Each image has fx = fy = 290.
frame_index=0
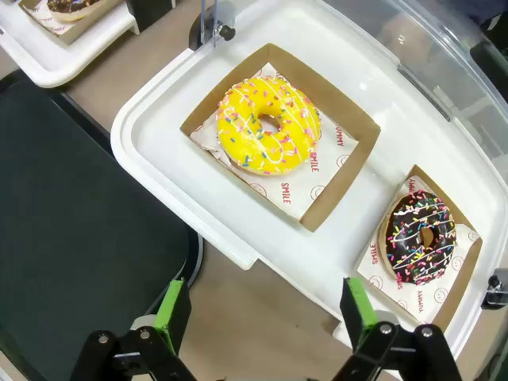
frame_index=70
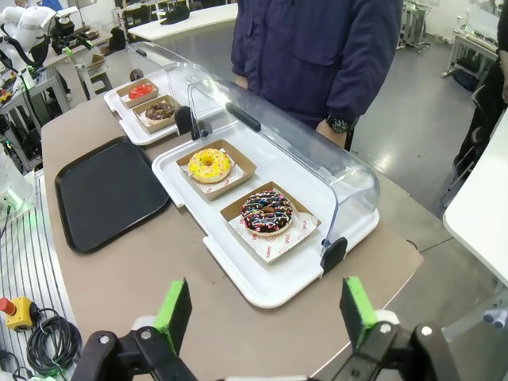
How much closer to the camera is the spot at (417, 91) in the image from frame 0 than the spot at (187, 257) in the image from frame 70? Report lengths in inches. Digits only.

8.0

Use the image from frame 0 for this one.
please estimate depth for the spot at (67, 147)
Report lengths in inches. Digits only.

9.7

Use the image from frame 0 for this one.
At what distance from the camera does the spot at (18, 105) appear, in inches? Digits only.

9.5

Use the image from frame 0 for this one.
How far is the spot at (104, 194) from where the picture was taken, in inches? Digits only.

9.7

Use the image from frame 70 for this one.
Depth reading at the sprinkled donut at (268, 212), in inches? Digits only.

20.5

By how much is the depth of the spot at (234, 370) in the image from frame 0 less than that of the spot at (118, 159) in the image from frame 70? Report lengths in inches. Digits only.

18.7

